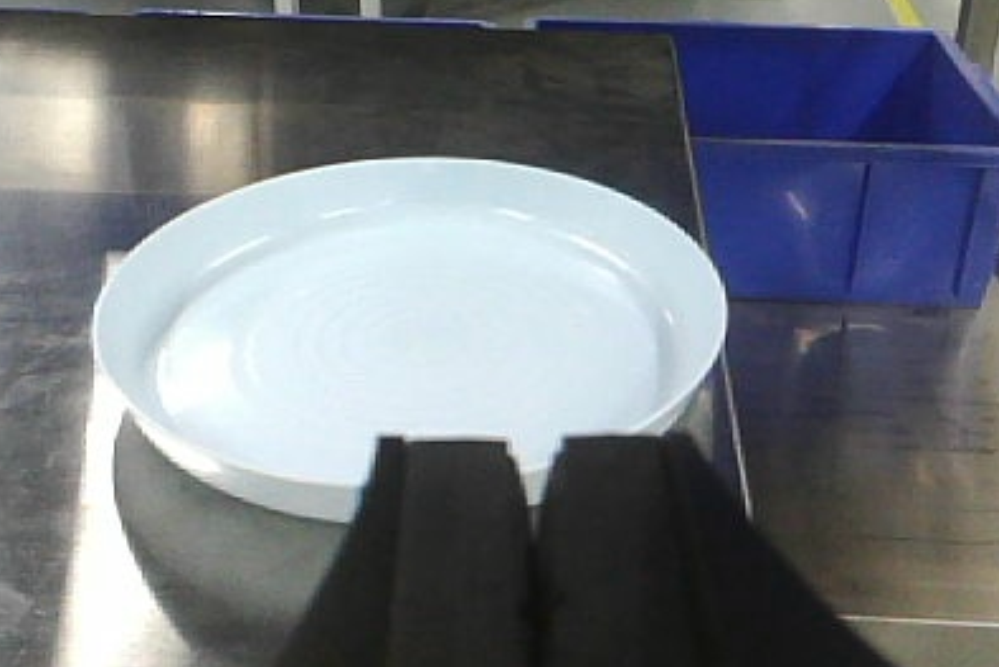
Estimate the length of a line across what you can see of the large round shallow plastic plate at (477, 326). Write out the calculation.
Real span ≈ 17.5 cm
Edge pixels: (99, 367), (724, 300)
Span in pixels = √((724 − 99)² + (367 − 300)²) = 629 px
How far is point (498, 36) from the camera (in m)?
0.638
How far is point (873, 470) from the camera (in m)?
0.964
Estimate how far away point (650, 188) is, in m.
0.483
